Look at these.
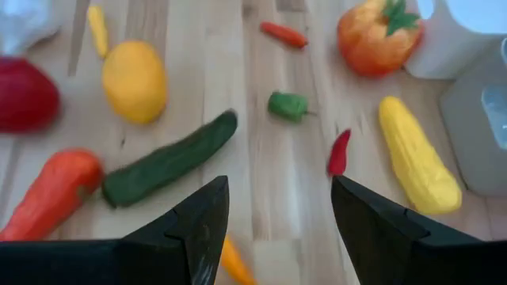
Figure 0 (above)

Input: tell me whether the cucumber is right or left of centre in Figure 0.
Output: Left.
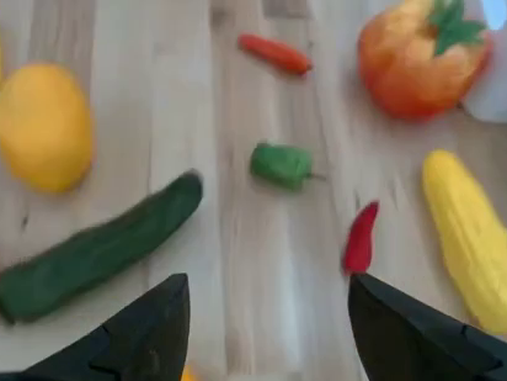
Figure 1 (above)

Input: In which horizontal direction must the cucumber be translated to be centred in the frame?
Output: Right.
